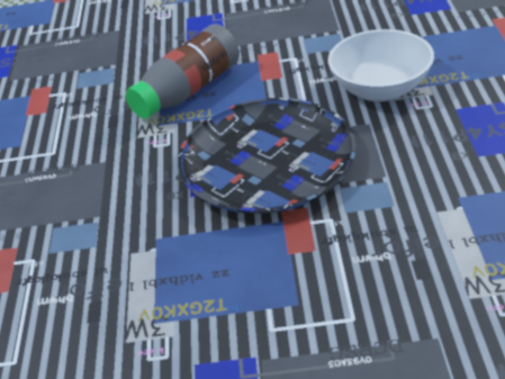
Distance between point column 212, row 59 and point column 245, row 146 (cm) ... 10
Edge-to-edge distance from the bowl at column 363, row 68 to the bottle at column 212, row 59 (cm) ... 9
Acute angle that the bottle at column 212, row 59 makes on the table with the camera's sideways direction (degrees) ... 49
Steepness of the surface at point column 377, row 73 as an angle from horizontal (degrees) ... 0
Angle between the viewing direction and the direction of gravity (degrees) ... 49
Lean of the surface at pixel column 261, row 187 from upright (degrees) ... 90
